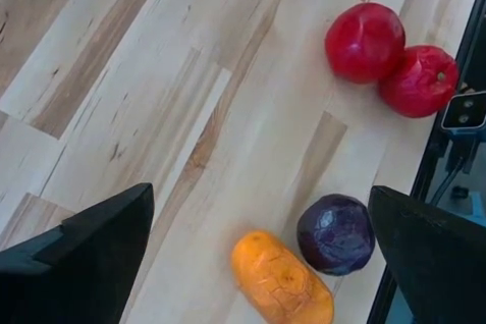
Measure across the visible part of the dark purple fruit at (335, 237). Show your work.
True size ≈ 5.9 cm
Endpoints: (324, 197), (346, 273)
Size in pixels = √((346 - 324)² + (273 - 197)²) = 79 px
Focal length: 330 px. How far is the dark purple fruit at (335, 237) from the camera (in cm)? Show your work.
Depth = focal length × true size / size in pixels = 330 × 5.9 / 79 = 24.6 cm
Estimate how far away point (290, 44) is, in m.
0.302
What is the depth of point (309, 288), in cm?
22.8
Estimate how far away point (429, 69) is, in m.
0.286
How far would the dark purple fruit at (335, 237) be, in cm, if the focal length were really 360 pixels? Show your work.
Depth = focal length × true size / size in pixels = 360 × 5.9 / 79 = 26.9 cm
